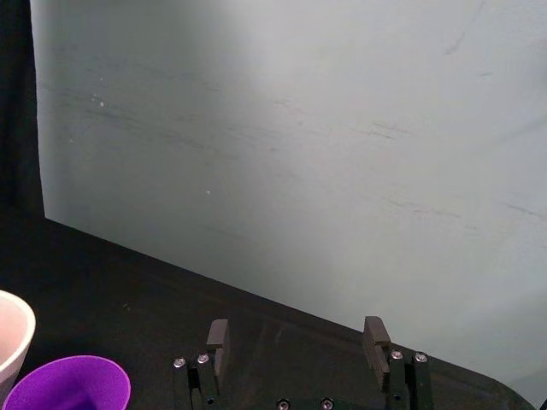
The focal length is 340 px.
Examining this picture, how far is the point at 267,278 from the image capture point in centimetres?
81.5

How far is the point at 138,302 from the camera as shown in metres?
0.42

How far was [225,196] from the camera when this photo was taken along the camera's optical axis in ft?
2.60

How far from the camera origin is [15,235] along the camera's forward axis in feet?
1.63

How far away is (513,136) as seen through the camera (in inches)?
24.52

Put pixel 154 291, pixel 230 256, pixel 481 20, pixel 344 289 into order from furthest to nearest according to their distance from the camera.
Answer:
pixel 230 256
pixel 344 289
pixel 481 20
pixel 154 291

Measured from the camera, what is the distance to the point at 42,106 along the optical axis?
869 mm

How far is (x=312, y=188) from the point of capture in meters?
0.74

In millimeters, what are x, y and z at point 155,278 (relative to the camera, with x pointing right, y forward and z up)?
(-166, 478, -103)

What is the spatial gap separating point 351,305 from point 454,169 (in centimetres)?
36.9

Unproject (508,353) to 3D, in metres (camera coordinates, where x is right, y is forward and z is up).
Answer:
(0.507, 0.717, -0.318)

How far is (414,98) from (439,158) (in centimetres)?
12.8

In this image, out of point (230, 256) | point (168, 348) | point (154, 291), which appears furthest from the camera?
point (230, 256)

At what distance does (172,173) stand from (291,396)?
60.6 cm

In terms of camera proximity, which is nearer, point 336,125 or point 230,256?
point 336,125

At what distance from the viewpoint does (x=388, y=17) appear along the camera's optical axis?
2.066ft

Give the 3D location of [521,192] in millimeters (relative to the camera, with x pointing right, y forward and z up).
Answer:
(478, 640, 25)

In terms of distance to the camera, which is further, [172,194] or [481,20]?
[172,194]

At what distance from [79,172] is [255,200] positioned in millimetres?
494

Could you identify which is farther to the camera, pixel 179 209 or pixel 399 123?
pixel 179 209

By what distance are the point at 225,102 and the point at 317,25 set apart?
24.7 centimetres

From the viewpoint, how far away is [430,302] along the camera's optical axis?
732 mm

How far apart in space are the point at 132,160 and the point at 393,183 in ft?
2.03
